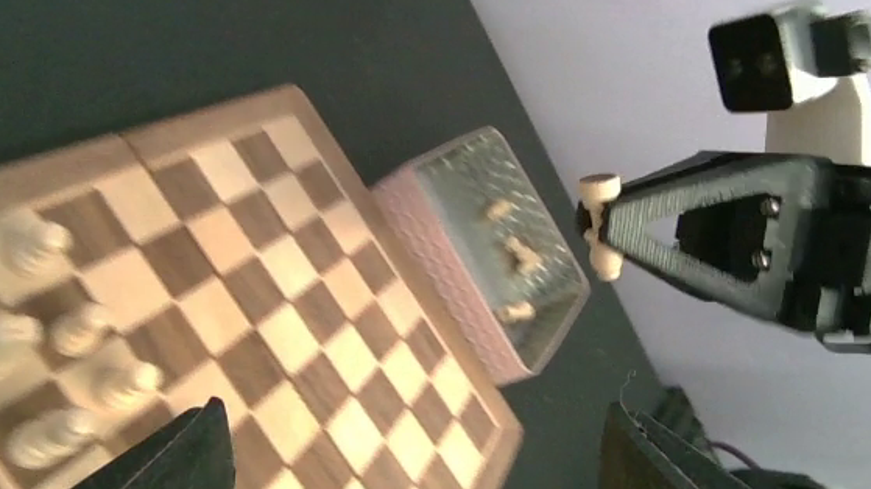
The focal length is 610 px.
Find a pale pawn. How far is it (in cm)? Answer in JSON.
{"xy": [56, 436], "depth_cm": 20.4}
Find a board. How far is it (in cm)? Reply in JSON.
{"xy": [240, 254], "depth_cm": 31.2}
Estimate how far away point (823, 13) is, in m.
0.242
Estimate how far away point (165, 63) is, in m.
0.363
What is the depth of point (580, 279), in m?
0.556
